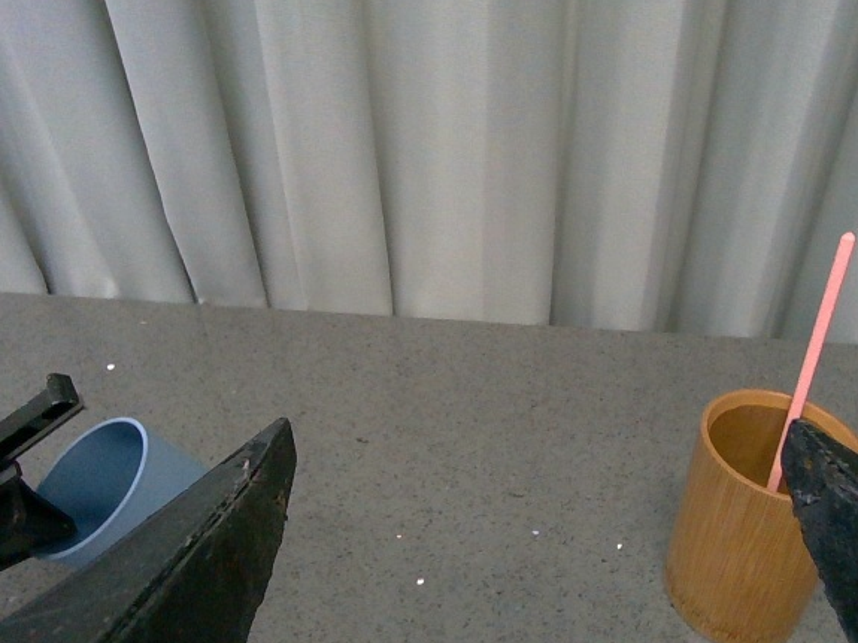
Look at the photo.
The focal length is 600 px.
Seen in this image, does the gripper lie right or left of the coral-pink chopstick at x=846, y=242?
left
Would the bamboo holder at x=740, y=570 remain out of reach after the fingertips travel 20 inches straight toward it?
no
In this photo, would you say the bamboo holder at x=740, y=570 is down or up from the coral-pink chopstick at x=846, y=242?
down
